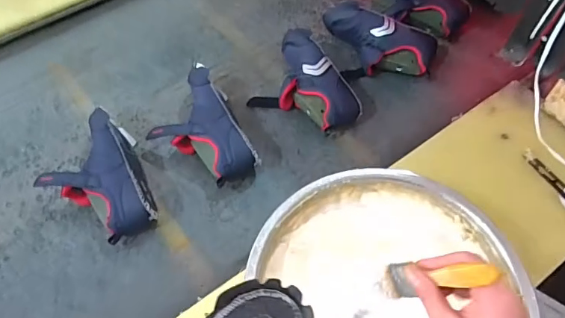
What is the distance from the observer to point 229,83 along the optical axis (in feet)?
3.036

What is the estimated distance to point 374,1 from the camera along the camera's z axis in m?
1.037

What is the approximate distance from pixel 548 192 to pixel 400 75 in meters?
0.360

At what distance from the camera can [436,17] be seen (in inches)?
37.46

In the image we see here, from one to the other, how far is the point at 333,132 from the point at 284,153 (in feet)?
0.340

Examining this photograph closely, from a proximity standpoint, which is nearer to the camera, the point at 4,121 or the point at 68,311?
the point at 68,311

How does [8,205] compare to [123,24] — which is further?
[123,24]

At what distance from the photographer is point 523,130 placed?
0.760 m

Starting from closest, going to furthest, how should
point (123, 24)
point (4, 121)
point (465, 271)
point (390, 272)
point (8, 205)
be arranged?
point (465, 271)
point (390, 272)
point (8, 205)
point (4, 121)
point (123, 24)

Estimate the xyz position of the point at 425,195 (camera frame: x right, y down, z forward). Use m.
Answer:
(0.200, 0.051, 0.612)

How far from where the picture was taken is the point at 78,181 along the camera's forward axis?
0.718 metres

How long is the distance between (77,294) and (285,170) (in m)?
0.392

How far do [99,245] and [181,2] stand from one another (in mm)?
584

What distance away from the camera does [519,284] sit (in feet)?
1.757

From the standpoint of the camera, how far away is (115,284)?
2.250 feet

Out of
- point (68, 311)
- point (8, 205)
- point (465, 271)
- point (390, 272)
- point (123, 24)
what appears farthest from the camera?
point (123, 24)

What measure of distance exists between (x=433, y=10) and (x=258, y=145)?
1.627ft

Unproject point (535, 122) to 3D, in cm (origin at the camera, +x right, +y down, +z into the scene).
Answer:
(43.9, -6.3, 76.1)

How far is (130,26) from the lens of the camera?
981 millimetres

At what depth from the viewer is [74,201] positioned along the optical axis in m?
0.741

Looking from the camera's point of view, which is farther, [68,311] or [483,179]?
[483,179]

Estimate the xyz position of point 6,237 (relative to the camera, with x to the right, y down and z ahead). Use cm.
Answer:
(-46.1, 13.0, 73.1)

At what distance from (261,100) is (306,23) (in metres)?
0.266
